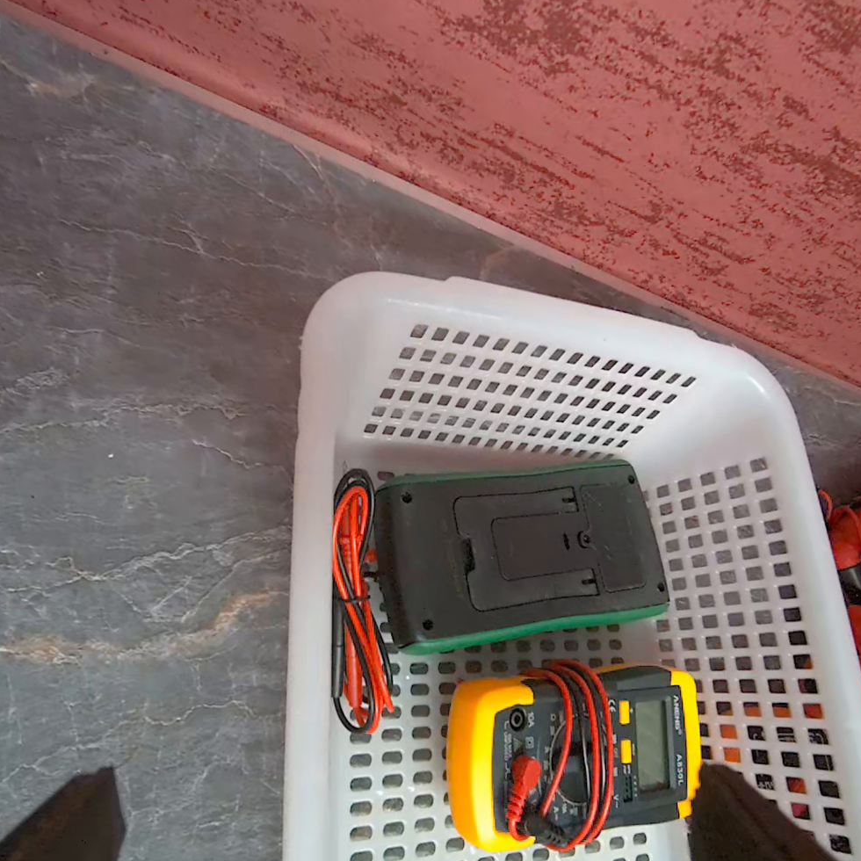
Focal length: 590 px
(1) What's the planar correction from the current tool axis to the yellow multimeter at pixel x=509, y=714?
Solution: Right: 4.7 centimeters, down: 12.0 centimeters.
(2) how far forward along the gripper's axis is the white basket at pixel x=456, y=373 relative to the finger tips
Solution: Approx. 20.9 centimeters.
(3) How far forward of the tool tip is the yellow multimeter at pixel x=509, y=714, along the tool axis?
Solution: Approx. 12.2 centimeters.
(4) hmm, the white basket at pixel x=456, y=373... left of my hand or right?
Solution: Right.
